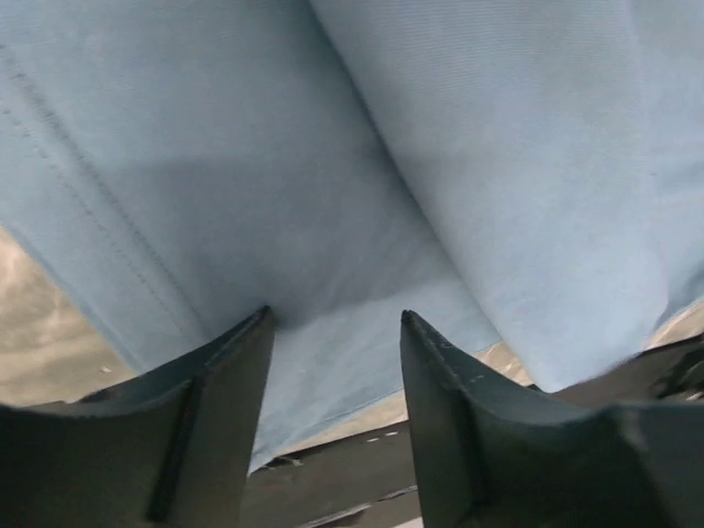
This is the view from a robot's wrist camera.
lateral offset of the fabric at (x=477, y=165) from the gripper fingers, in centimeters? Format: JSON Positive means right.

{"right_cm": 4.3}

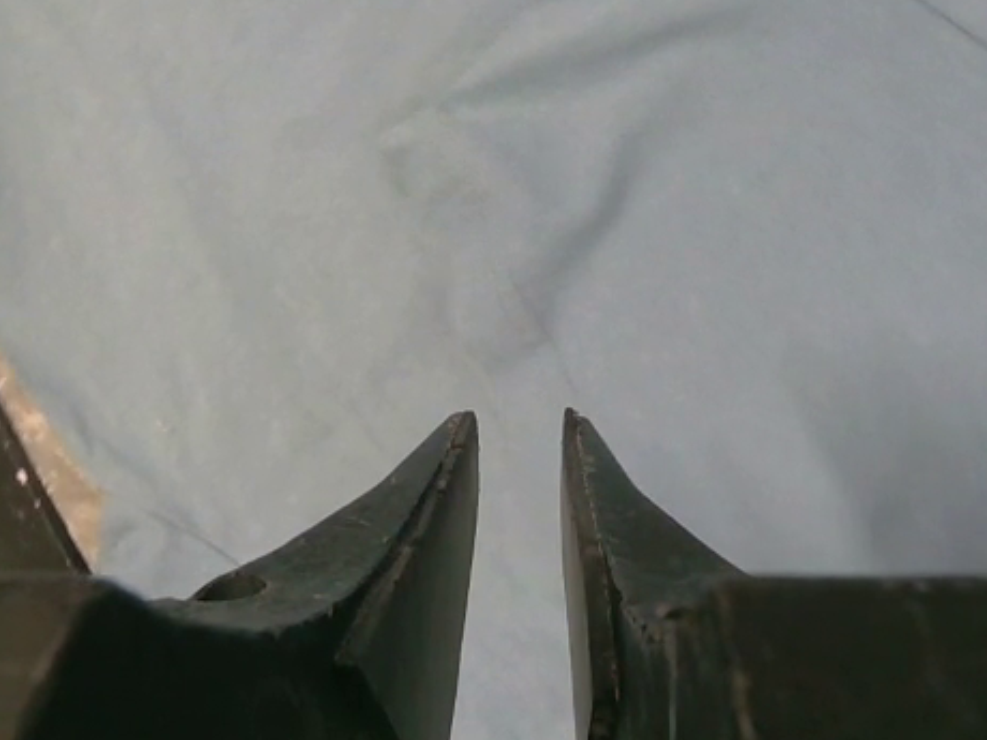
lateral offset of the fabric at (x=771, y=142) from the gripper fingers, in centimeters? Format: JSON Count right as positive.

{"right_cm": 6.7}

